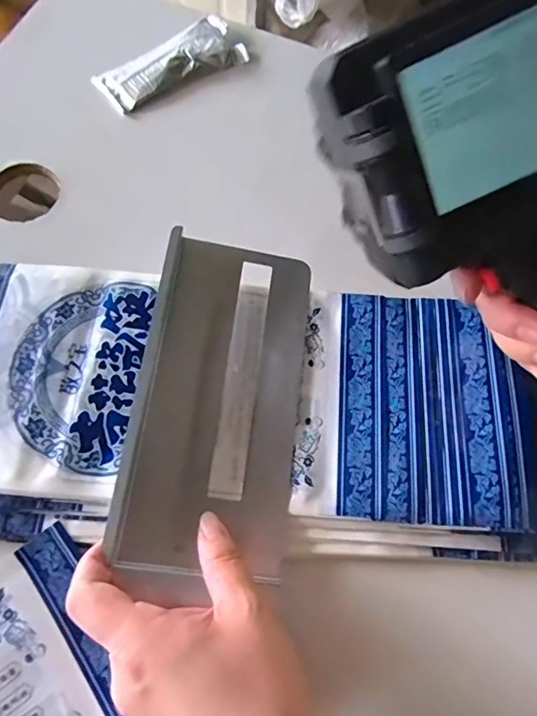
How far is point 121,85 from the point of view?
41.6 centimetres

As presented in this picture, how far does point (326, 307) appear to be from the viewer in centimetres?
34.0

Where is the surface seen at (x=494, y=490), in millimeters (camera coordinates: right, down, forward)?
(135, 79, 290)

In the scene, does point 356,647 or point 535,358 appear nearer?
point 535,358

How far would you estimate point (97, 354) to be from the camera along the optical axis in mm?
313

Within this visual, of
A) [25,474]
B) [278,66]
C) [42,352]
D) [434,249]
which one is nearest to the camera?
[434,249]

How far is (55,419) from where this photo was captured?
11.72 inches

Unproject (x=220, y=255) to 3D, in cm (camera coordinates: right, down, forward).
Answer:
(-3.4, -7.3, 34.3)

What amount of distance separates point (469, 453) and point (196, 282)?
0.691ft

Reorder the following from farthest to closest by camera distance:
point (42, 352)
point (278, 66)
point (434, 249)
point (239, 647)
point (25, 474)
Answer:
point (278, 66) → point (42, 352) → point (25, 474) → point (239, 647) → point (434, 249)

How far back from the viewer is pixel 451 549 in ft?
0.970

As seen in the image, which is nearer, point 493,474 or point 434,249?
point 434,249

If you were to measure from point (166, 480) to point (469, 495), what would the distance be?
18.5cm

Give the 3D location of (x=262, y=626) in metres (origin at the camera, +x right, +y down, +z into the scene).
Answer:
(-0.003, 0.127, 0.230)

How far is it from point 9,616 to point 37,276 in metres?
0.208

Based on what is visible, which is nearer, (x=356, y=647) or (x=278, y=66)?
(x=356, y=647)

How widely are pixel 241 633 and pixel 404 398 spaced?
17.0 centimetres

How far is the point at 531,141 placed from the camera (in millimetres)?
186

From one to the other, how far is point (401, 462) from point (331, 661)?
0.121 metres

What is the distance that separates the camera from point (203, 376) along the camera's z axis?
331mm

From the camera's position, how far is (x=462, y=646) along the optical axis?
28.7 cm

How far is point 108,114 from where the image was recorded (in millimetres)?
413

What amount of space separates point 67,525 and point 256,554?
0.113m
